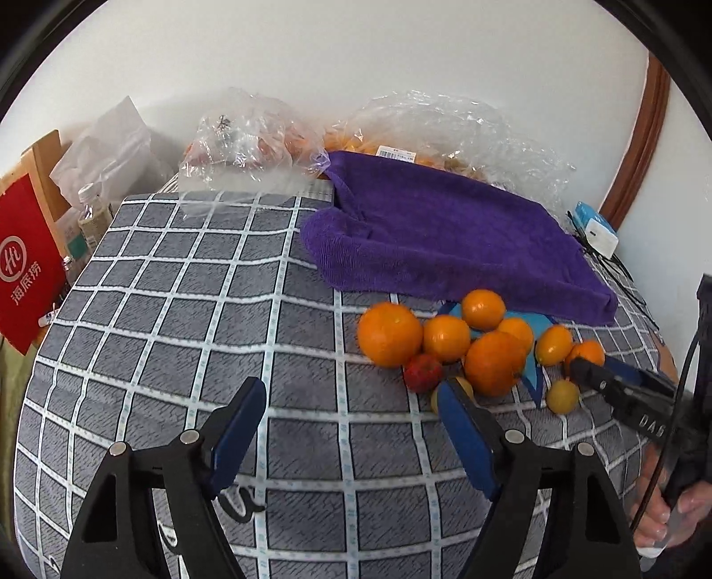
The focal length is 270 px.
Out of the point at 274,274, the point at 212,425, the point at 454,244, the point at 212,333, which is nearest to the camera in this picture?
the point at 212,425

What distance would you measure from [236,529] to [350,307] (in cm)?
15.5

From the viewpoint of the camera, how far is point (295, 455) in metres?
0.119

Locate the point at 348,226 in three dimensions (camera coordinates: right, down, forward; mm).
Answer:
(-3, -64, 206)

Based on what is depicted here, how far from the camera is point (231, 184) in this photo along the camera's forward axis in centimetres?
25.3

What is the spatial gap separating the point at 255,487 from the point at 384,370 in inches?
3.91

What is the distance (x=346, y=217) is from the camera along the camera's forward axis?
8.28 inches

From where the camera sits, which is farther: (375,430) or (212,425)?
(375,430)

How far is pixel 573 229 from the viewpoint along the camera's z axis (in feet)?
1.320

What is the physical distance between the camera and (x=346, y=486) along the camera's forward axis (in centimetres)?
11.2

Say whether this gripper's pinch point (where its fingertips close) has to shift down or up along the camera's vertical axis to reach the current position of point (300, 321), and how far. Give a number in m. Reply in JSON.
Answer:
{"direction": "up", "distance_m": 0.027}

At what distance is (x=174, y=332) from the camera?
15.2 cm

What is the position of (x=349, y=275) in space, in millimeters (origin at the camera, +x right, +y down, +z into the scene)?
(-2, -23, 190)

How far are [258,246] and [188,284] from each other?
6.7 centimetres

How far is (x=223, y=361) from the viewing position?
5.79 inches

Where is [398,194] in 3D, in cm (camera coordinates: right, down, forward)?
(5.6, -13.9, 31.0)

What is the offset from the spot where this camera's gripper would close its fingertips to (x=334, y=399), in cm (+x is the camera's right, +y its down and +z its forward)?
(-0.9, 1.5, 1.3)

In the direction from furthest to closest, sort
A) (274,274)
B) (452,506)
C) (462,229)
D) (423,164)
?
1. (423,164)
2. (462,229)
3. (274,274)
4. (452,506)

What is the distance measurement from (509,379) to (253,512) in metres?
0.155

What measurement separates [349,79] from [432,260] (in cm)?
39.2

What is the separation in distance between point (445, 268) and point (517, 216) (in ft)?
0.860

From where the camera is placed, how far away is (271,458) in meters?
0.116

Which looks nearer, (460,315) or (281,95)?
(460,315)

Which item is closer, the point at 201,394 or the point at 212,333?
the point at 201,394

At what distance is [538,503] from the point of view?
0.355 ft

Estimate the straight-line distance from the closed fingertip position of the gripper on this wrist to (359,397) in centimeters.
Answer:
2.3

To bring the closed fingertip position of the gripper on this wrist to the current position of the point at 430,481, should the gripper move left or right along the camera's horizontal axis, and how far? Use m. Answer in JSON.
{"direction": "right", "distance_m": 0.041}
